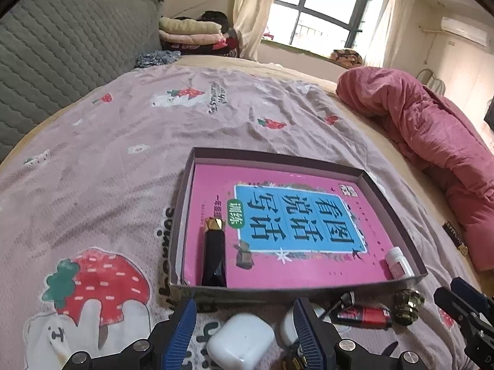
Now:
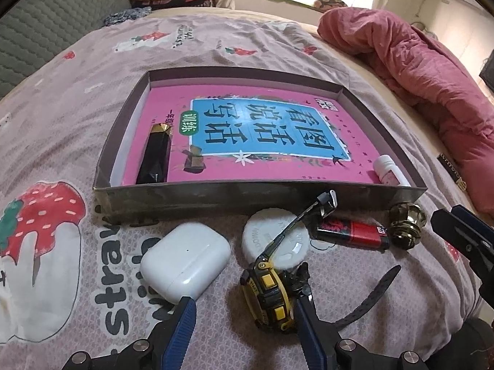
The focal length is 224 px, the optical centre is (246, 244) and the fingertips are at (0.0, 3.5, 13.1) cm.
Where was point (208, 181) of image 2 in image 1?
[262, 289]
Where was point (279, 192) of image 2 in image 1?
[312, 293]
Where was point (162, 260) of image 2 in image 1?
[225, 343]
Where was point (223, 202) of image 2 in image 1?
[270, 300]
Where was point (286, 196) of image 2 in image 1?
[317, 294]
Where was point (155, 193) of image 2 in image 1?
[219, 293]
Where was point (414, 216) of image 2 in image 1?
[413, 301]
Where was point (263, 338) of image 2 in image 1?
out of view
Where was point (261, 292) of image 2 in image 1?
[302, 366]
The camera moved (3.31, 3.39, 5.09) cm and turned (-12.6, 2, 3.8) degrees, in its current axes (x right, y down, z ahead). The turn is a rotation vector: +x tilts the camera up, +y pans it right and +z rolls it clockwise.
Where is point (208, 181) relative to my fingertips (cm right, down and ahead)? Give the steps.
In image 1: (262, 289)
Lens distortion: too large to triangulate
Depth: about 13.1 cm
Right of the camera: about -2.3 cm
Down from the camera: about -3.9 cm
Offset = (right, down, depth) - fingertips = (-2.3, -3.9, 13.1) - (0.0, 3.5, 13.1) = (-2.3, -7.4, 0.0) cm
Between the fingers? no
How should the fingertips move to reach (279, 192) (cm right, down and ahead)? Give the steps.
In image 1: (312, 293)
Lens distortion: too large to triangulate
Depth: about 15.2 cm
Right of the camera = (x - centre x) * depth / focal length = (279 - 246) * 15.2 / 224 = 2.2 cm
Down from the camera = (y - centre y) * depth / focal length = (192 - 244) * 15.2 / 224 = -3.5 cm
Offset = (right, down, depth) - fingertips = (2.2, -3.5, 15.2) - (0.0, 3.5, 13.1) = (2.2, -7.0, 2.1) cm
Between the fingers? no
